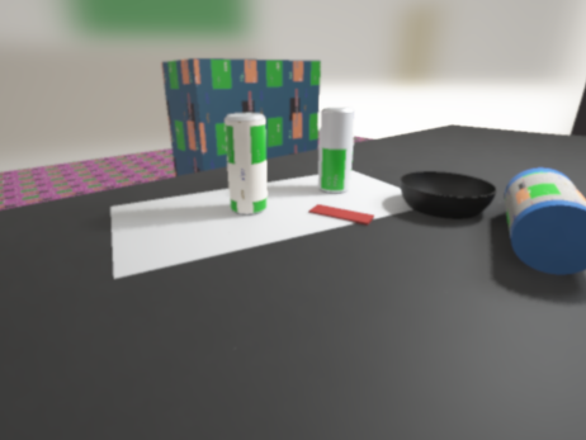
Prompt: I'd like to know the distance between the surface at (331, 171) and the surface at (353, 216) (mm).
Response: 105

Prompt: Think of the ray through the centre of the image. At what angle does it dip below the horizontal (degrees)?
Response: 24

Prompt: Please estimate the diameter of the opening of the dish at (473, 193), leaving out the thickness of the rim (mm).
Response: 120

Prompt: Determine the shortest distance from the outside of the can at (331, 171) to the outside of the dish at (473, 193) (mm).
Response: 77

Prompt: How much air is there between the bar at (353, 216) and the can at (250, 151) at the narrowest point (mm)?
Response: 60

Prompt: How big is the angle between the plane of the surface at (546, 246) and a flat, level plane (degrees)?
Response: 90

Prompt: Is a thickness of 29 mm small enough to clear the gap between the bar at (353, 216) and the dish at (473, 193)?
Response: Yep

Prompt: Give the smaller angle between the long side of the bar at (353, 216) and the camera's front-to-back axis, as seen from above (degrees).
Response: 62

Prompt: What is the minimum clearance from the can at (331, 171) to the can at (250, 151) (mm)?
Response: 109

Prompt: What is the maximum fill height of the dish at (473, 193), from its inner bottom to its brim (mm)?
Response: 33

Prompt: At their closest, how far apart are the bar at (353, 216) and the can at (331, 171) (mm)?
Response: 56

